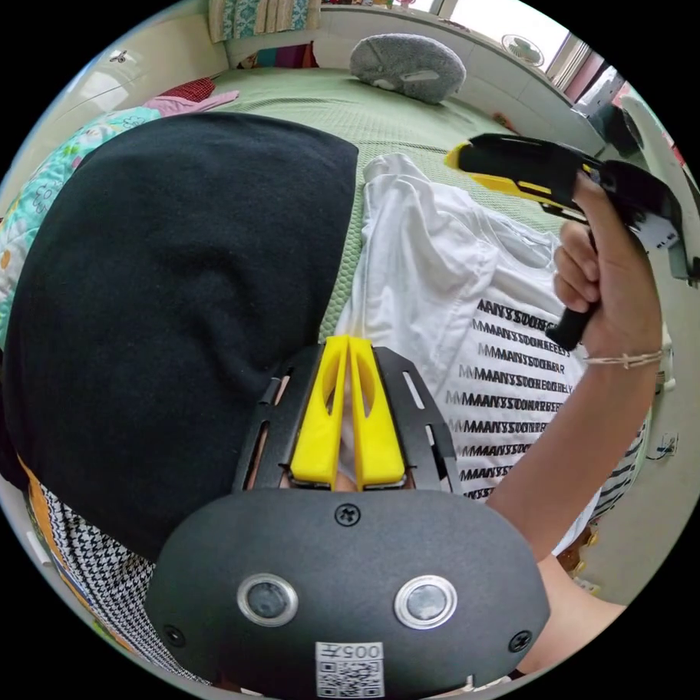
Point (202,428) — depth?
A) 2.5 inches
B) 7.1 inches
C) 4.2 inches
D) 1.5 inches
C
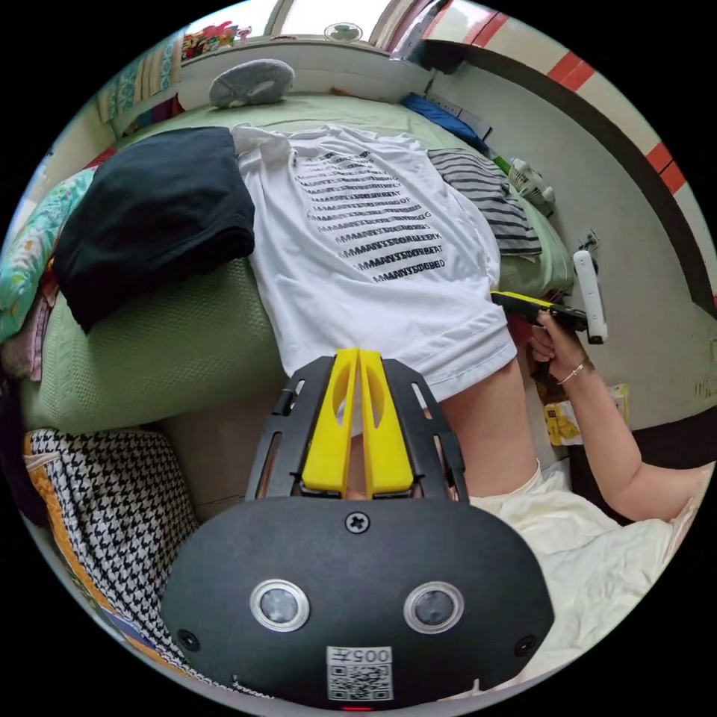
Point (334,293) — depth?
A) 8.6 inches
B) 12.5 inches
B
